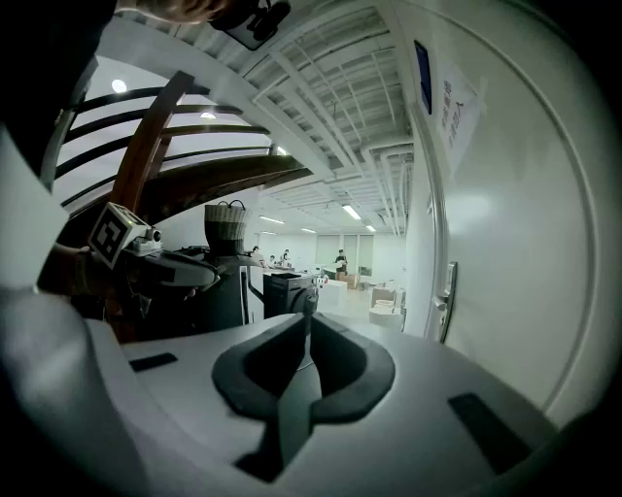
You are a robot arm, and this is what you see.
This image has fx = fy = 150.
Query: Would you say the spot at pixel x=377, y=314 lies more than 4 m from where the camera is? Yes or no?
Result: no
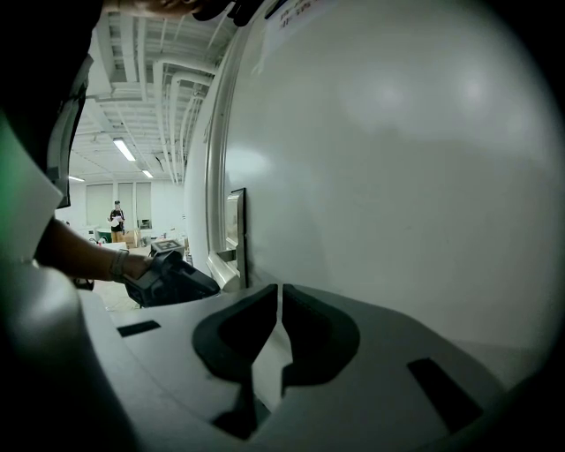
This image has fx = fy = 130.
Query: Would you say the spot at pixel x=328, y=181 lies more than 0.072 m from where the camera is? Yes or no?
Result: yes
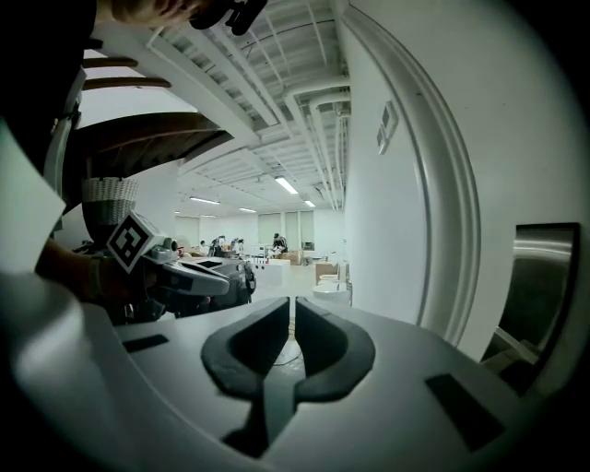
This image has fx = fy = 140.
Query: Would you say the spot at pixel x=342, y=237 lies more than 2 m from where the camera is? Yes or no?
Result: yes
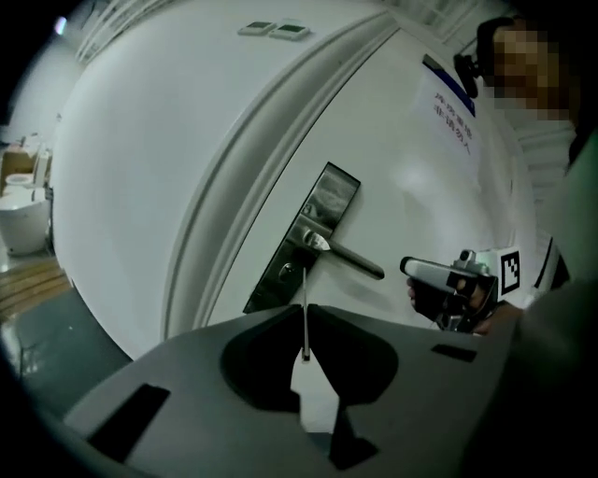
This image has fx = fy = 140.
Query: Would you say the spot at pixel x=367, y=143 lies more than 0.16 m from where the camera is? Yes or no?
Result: yes
